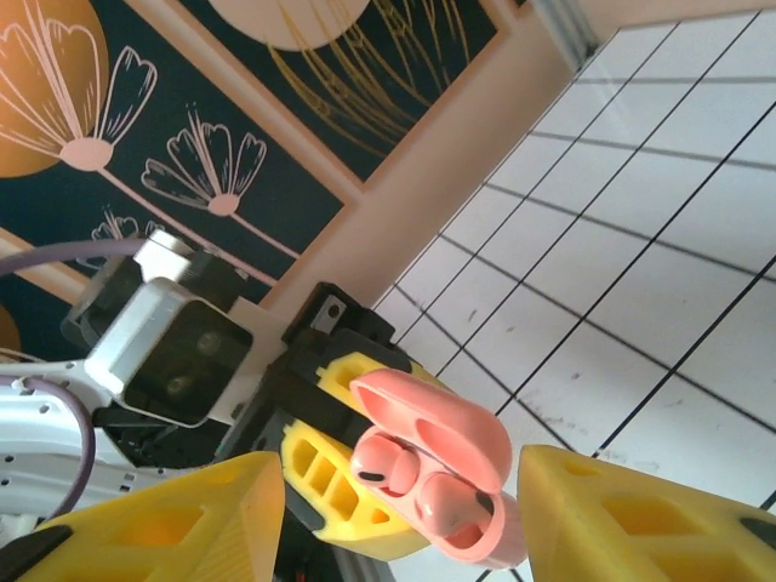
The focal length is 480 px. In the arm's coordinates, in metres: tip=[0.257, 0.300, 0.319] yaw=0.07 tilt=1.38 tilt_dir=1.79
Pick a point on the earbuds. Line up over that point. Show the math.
Earbuds: pixel (384, 464)
Going straight down, the gripper lands: below the picture
Gap right in the picture ≈ -0.032 m
Gap up in the picture ≈ 0.028 m
Picture right, in the arm's axes = (cos(yaw), sin(yaw)) = (cos(0.07), sin(0.07)) = (0.998, 0.070)
Picture up, in the arm's axes = (-sin(yaw), cos(yaw)) = (-0.070, 0.998)
Move = gap right × picture right + gap up × picture up = -0.032 × (0.998, 0.070) + 0.028 × (-0.070, 0.998) = (-0.034, 0.026) m
Goal = tip + move = (0.257, 0.300) + (-0.034, 0.026) = (0.223, 0.326) m
Distance to move = √((-0.034)² + 0.026²) = 0.043 m
Lined up before the move (within 0.02 m)? 0.043 ≥ 0.02, so no
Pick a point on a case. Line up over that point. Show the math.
Case: pixel (441, 429)
Going straight down, the gripper lands: below the picture
Gap right in the picture ≈ -0.005 m
Gap up in the picture ≈ 0.024 m
Picture right, in the arm's axes = (cos(yaw), sin(yaw)) = (cos(0.07), sin(0.07)) = (0.998, 0.070)
Picture up, in the arm's axes = (-sin(yaw), cos(yaw)) = (-0.070, 0.998)
Move = gap right × picture right + gap up × picture up = -0.005 × (0.998, 0.070) + 0.024 × (-0.070, 0.998) = (-0.007, 0.024) m
Goal = tip + move = (0.257, 0.300) + (-0.007, 0.024) = (0.250, 0.324) m
Distance to move = √((-0.007)² + 0.024²) = 0.025 m
Lined up before the move (within 0.02 m)? 0.025 ≥ 0.02, so no
